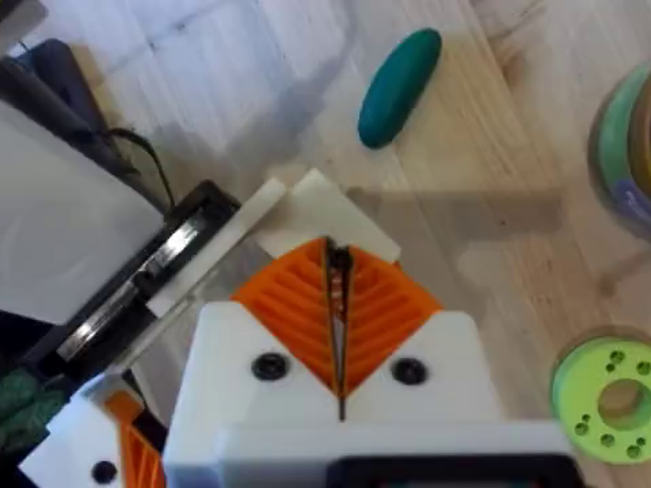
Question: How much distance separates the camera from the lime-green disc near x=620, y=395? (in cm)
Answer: The depth is 36.0 cm.

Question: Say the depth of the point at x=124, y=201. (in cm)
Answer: 17.6 cm.

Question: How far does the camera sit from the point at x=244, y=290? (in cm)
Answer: Close to 17.0 cm.

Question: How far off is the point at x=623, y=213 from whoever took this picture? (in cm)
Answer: Looks like 35.0 cm.

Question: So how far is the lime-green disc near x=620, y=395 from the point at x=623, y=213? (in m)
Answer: Around 0.133 m, point to point.

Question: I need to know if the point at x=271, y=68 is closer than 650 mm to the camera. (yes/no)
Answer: Yes

